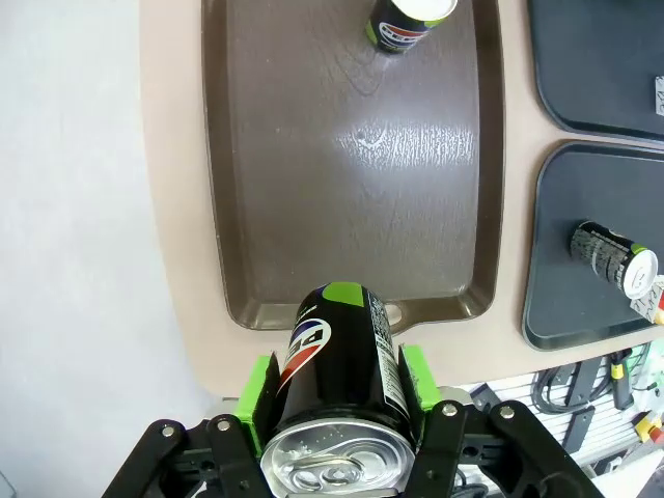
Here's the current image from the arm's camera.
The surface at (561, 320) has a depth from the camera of 0.425 metres.
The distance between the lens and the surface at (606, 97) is 0.333 metres.
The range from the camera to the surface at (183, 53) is 0.326 metres.
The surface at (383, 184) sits 0.369 metres from the camera.
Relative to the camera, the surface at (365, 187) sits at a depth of 0.370 metres.
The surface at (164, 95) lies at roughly 0.340 metres from the camera.
